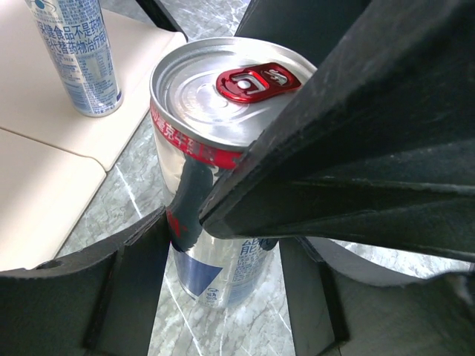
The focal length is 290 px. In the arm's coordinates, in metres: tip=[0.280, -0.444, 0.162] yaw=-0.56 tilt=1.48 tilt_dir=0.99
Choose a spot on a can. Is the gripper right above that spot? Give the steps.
Can: pixel (71, 27)
Spot straight below the gripper: (225, 214)
Offset right in the image ≈ -0.128 m
Offset up in the image ≈ 0.161 m
Image right, in the arm's axes = (cos(yaw), sin(yaw)) = (cos(-0.56), sin(-0.56)) = (0.847, -0.531)
Image up, in the arm's axes = (-sin(yaw), cos(yaw)) = (0.531, 0.847)
Move = offset right × image right + offset up × image up = -0.128 × (0.847, -0.531) + 0.161 × (0.531, 0.847) = (-0.023, 0.204) m
Goal = tip + move = (0.280, -0.444) + (-0.023, 0.204) = (0.257, -0.240) m
Distance to move = √((-0.023)² + 0.204²) = 0.205 m
Lined up (within 0.02 m)? 0.205 ≥ 0.02, so no
